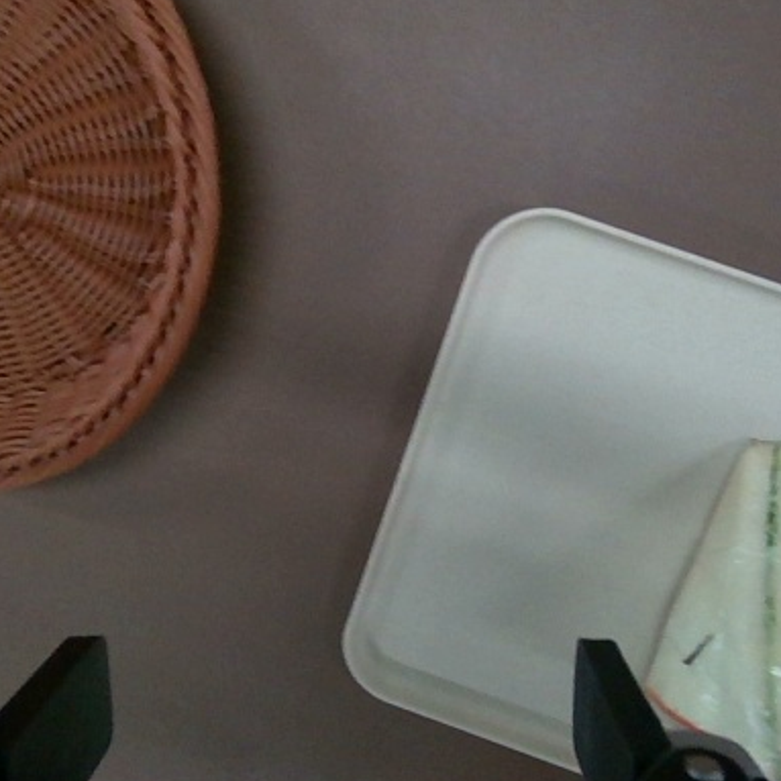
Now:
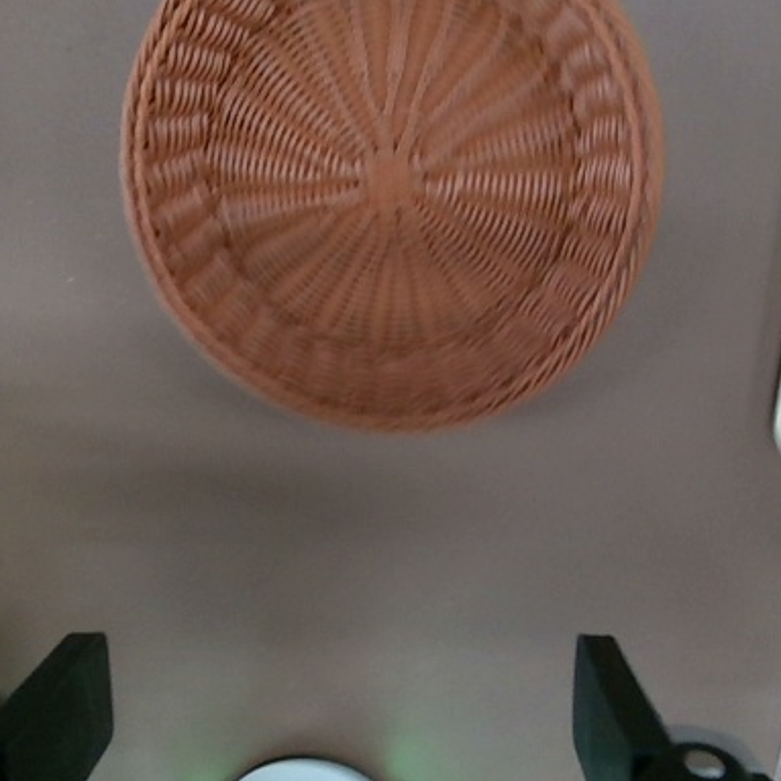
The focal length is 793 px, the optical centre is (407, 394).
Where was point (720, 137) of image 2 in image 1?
[348, 267]
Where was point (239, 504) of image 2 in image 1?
out of view
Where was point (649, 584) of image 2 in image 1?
[175, 778]
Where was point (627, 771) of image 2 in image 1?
on the gripper
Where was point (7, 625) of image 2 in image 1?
out of view
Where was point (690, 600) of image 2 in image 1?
out of view
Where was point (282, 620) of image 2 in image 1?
out of view
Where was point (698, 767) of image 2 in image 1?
on the gripper
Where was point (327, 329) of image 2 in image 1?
out of view
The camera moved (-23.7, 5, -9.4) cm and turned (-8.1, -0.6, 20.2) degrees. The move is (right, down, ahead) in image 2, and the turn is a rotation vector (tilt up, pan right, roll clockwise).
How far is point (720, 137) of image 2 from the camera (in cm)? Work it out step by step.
Same point in image 1: (348, 267)
Lens distortion: small
Corrected for the turn = (348, 267) rotated by (8.1, 0.6, -20.2) degrees = (293, 179)
Parallax in x = 293 - 720 = -427 px
Pixels from centre = 293 - 407 = -114 px
Depth = (focal length × move right - pixels from centre × move ahead) / parallax = (793 × (-23.7) - (-114) × (-9.4)) / (-427) = (-18794.1 - 1071.6) / (-427) = -19865.7 / (-427) = 46.5 cm
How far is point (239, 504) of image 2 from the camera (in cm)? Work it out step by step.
Same point in image 1: out of view, so can't triangulate
Estimated depth ≈ 57.6 cm
